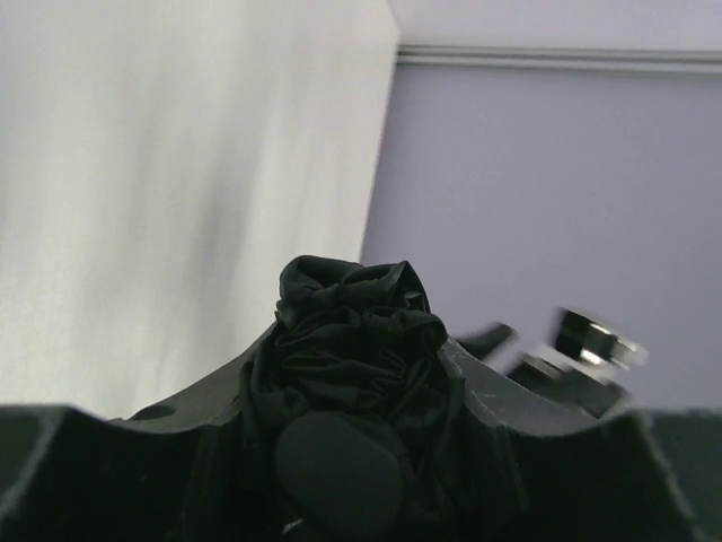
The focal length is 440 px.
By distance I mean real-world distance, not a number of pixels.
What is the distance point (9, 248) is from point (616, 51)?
2.910 ft

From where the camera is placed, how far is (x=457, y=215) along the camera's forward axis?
83.2 centimetres

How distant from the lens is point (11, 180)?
0.23 m

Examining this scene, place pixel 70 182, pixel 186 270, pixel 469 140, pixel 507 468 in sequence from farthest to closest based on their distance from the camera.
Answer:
pixel 469 140 → pixel 186 270 → pixel 70 182 → pixel 507 468

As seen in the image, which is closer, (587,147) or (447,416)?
(447,416)

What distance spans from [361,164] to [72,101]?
497mm

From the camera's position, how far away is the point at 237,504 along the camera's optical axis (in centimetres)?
8.1

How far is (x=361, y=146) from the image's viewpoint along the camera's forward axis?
2.289 ft

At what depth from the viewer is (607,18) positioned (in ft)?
2.21

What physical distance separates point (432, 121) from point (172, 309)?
2.152 ft

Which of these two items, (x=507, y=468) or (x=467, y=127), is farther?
(x=467, y=127)

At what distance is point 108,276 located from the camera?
0.966 ft

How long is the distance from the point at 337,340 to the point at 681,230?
83.0 centimetres

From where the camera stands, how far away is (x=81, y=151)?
0.26 meters

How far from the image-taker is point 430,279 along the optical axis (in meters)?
0.84

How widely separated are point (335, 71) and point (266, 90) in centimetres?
16.7

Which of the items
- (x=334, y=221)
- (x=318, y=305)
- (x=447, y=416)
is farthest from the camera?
(x=334, y=221)

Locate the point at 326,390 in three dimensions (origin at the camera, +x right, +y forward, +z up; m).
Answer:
(-0.008, 0.094, -0.025)

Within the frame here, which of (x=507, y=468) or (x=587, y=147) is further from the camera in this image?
(x=587, y=147)

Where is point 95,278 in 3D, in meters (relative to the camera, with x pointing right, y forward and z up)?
(-0.176, 0.285, -0.002)

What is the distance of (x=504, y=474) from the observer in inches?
2.40

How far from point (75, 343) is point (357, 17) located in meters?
0.54

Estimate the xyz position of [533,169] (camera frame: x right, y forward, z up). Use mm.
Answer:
(306, 798, 190)
